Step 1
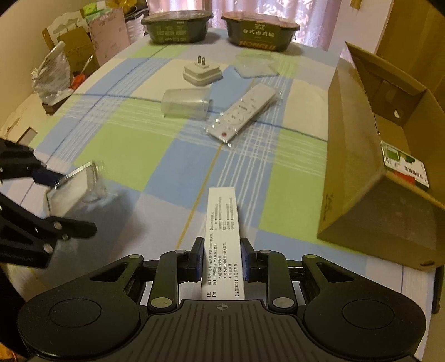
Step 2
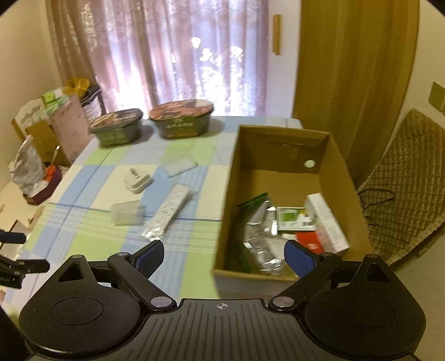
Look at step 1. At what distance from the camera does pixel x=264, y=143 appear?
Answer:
~0.288 m
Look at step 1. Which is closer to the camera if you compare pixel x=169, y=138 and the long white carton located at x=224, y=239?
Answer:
the long white carton located at x=224, y=239
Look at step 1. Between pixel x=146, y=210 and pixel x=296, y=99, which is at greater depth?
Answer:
pixel x=296, y=99
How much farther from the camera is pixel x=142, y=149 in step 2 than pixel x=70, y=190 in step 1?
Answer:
0.462 m
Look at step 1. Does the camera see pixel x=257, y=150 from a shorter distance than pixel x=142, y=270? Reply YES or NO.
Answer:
NO
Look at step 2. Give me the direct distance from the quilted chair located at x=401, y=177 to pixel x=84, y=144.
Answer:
~1.838 m
